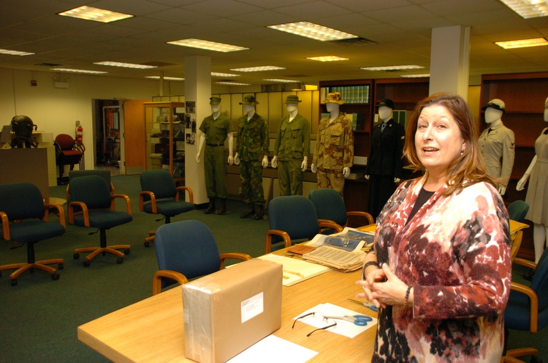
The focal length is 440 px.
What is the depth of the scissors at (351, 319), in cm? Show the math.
Edge pixels: (324, 318), (372, 318)
Real size across the line of sight ≈ 19.6 cm
Apparent size = 372 - 324 = 48 px
Distance = focal length · real size / apparent size = 440 · 19.6 / 48 = 179.7 cm
